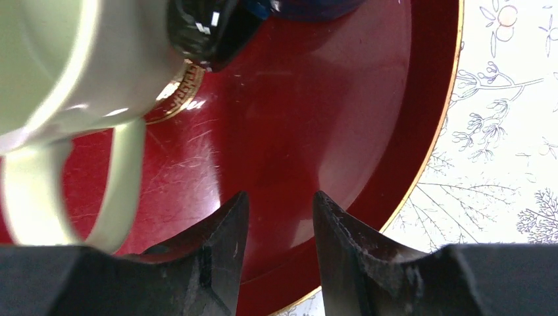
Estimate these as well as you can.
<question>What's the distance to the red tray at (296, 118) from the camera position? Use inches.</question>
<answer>6 in.</answer>
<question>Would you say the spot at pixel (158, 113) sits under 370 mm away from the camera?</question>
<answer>Yes.</answer>
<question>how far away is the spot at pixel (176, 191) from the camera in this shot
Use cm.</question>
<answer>16 cm.</answer>
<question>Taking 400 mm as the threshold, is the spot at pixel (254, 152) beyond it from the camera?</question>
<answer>No.</answer>
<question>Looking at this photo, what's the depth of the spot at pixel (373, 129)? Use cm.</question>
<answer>16 cm.</answer>
